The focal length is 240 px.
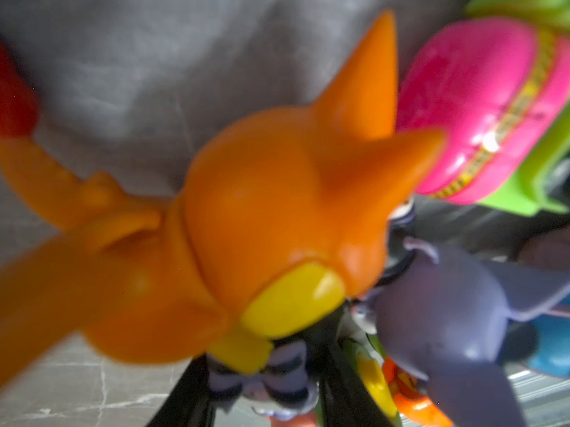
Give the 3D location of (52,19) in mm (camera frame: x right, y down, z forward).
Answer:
(-46, -36, 44)

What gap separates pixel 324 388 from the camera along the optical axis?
0.082 metres

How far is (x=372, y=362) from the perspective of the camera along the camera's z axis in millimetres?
110

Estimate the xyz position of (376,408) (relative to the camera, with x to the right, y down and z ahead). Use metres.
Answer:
(0.023, 0.046, 0.063)

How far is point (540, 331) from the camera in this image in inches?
2.76

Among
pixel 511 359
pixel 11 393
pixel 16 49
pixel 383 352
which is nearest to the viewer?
pixel 16 49

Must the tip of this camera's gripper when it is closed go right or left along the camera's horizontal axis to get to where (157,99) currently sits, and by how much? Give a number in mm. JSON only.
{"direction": "left", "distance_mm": 24}

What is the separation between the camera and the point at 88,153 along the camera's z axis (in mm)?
59

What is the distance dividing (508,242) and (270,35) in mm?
108

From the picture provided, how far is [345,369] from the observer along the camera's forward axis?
76 mm

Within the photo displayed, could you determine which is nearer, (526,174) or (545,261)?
(526,174)

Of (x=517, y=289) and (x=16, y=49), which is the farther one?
(x=517, y=289)

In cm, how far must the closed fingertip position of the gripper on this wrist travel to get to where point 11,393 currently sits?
15.2

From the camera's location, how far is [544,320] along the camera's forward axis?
2.80 inches

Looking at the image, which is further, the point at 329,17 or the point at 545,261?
the point at 545,261

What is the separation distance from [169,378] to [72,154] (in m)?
0.122

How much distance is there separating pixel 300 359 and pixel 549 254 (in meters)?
0.087

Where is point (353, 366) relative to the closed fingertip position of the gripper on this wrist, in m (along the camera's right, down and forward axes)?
(0.036, 0.014, 0.013)

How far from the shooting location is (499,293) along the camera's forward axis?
2.59 inches

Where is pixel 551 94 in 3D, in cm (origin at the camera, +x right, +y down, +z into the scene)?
(4.1, -1.7, 3.9)

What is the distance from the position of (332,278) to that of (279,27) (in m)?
0.048

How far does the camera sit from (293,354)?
6.6 cm

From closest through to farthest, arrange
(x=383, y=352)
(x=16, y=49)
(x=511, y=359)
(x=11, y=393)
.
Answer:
(x=16, y=49), (x=511, y=359), (x=383, y=352), (x=11, y=393)

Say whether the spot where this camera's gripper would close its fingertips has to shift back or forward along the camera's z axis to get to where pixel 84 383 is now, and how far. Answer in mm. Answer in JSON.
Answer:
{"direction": "forward", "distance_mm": 28}

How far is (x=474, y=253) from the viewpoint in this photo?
0.097 m

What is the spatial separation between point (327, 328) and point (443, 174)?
0.168 ft
